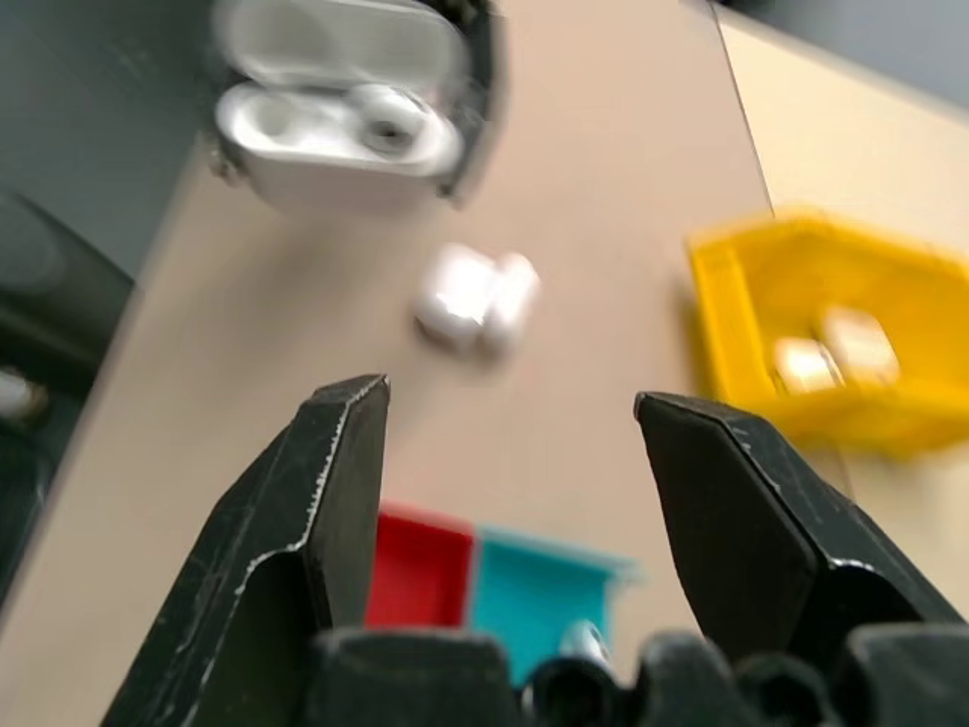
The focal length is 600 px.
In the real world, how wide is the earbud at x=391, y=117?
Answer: 18 mm
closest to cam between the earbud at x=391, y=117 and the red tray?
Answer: the earbud
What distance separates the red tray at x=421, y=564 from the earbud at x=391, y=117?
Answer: 166 mm
